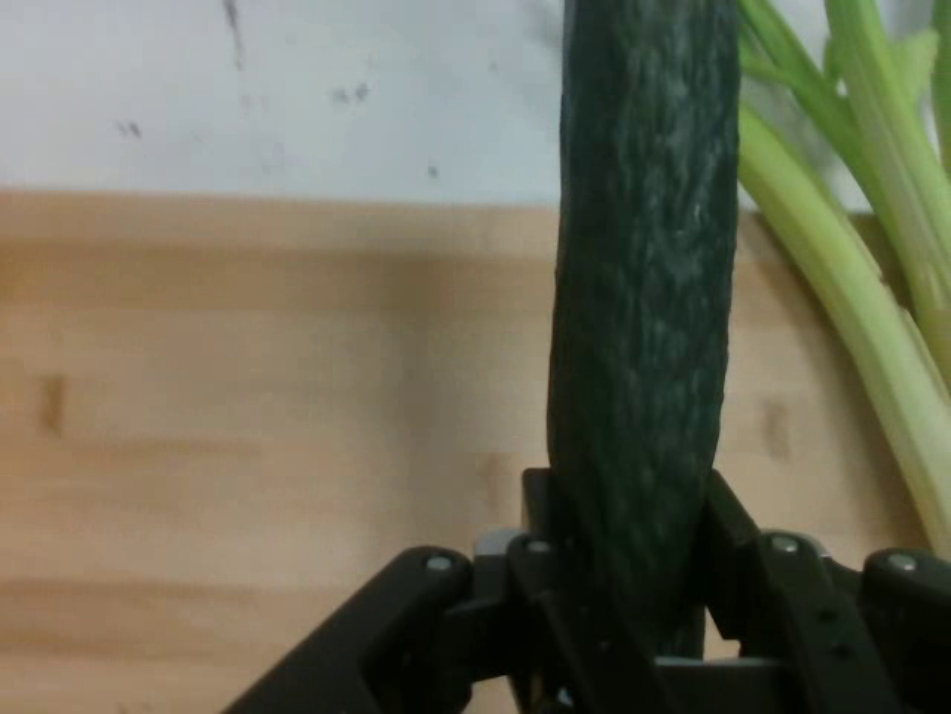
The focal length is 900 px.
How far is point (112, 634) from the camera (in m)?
0.30
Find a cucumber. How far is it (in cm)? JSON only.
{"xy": [647, 329], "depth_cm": 14.6}
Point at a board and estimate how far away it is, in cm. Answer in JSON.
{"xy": [269, 448], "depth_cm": 31.7}
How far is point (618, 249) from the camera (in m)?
0.15
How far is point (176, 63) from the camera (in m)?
0.36
